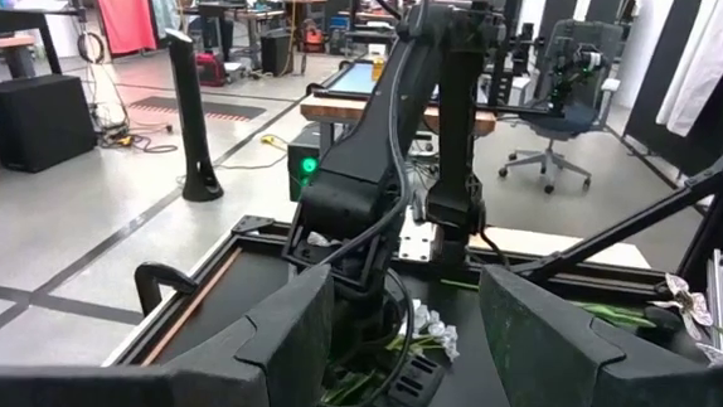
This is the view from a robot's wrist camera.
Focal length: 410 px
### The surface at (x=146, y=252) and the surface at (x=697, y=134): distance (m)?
3.60 metres.

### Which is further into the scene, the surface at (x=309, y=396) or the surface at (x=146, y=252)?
The surface at (x=146, y=252).

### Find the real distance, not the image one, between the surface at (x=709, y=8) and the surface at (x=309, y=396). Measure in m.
3.81 metres.

